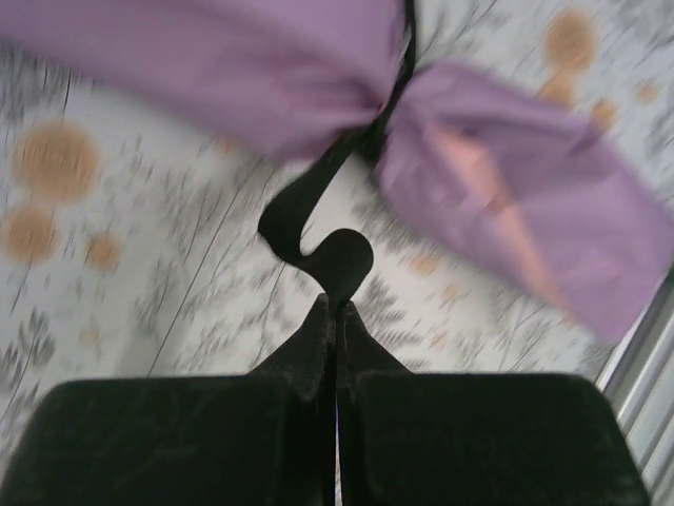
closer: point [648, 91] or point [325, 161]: point [325, 161]
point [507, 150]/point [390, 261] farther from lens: point [390, 261]
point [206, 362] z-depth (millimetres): 245
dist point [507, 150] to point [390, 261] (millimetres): 93
